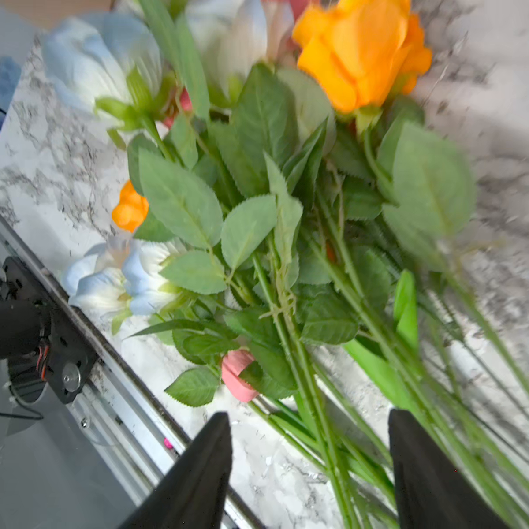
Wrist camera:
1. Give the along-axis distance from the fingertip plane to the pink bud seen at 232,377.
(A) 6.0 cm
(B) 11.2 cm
(B) 11.2 cm
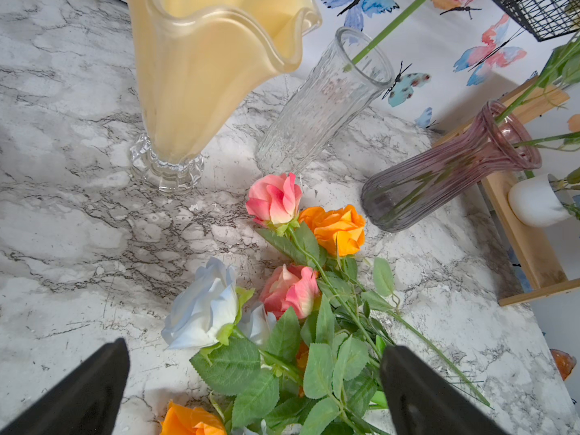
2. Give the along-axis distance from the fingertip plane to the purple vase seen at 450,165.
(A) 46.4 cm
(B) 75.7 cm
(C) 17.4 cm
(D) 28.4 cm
(D) 28.4 cm
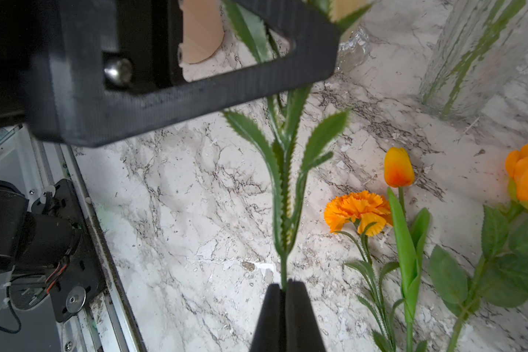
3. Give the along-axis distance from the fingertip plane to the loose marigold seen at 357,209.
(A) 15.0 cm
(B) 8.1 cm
(A) 15.0 cm
